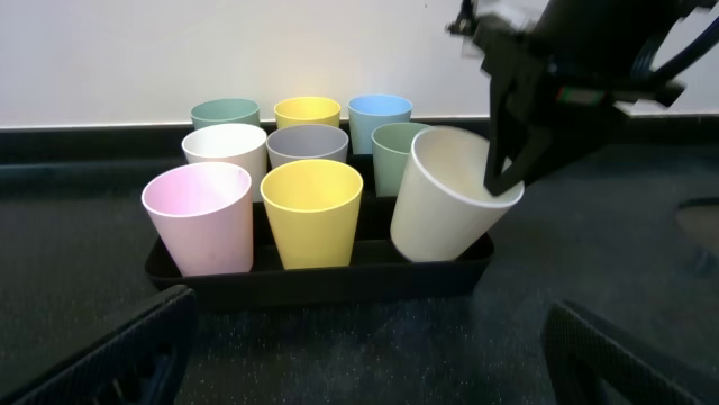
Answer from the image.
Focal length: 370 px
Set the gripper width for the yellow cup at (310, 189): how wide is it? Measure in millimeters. Something like 62 millimeters.
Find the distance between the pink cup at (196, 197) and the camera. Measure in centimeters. I'd estimate 28.9 centimeters.
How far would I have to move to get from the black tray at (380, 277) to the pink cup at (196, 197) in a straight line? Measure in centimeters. Roughly 15.8 centimeters in a straight line.
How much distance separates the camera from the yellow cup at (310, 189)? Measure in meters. 0.295 meters.
